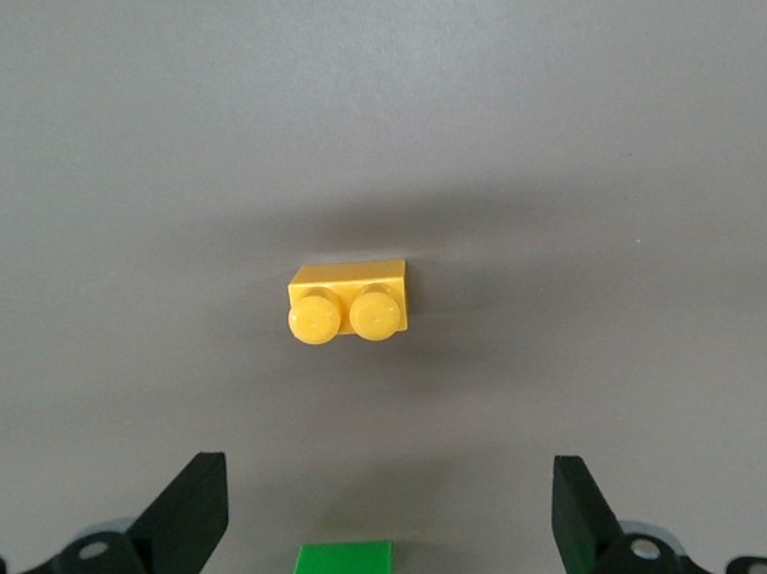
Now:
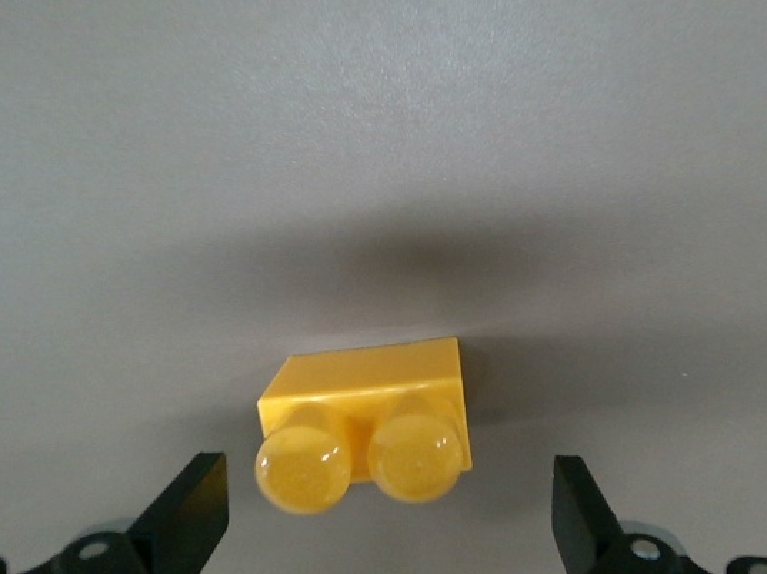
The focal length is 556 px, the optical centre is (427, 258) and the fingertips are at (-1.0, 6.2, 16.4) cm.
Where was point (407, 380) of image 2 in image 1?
[373, 278]
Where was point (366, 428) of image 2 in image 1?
[348, 303]
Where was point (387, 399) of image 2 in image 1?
[361, 287]
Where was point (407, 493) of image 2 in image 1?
[371, 335]
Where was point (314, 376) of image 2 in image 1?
[319, 275]
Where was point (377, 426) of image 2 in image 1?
[355, 300]
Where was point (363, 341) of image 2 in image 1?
[347, 259]
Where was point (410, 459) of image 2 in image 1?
[373, 317]
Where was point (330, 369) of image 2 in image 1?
[328, 272]
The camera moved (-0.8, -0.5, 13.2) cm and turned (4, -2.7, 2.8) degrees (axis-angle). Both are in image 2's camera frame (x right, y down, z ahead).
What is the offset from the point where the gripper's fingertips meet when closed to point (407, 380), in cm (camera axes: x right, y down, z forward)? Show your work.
In image 1: (373, 278)
Lens distortion: small
Corrected for the turn = (373, 278) rotated by (-4, 2.7, -2.8) degrees = (401, 319)
Disparity in y = 319 - 380 = -61 px
Pixels from centre = 319 - 258 = 61 px
Depth = (focal length * move down - pixels from centre * move ahead) / disparity = (556 * (-0.5) - 61 * 13.2) / (-61) = (-278 - 805.2) / (-61) = -1083.2 / (-61) = 17.8 cm
Right of the camera = (x - centre x) * depth / focal length = (407 - 427) * 17.8 / 556 = -0.6 cm
Down from the camera = (y - centre y) * depth / focal length = (380 - 258) * 17.8 / 556 = 3.9 cm
From the fingertips = (right, down, depth) - fingertips = (-0.6, 3.9, 17.8) - (-1.0, 6.2, 16.4) = (0.4, -2.3, 1.4) cm
Between the fingers? no
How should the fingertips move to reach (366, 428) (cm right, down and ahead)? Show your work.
In image 1: (348, 303)
Lens distortion: small
Corrected for the turn = (348, 303) rotated by (-4, 2.7, -2.8) degrees = (377, 345)
Disparity in y = 345 - 428 = -83 px
Pixels from centre = 345 - 258 = 87 px
Depth = (focal length * move down - pixels from centre * move ahead) / disparity = (556 * (-0.5) - 87 * 13.2) / (-83) = (-278 - 1148.4) / (-83) = -1426.4 / (-83) = 17.2 cm
Right of the camera = (x - centre x) * depth / focal length = (366 - 427) * 17.2 / 556 = -1.9 cm
Down from the camera = (y - centre y) * depth / focal length = (428 - 258) * 17.2 / 556 = 5.3 cm
From the fingertips = (right, down, depth) - fingertips = (-1.9, 5.3, 17.2) - (-1.0, 6.2, 16.4) = (-0.9, -0.9, 0.8) cm
Between the fingers? maybe
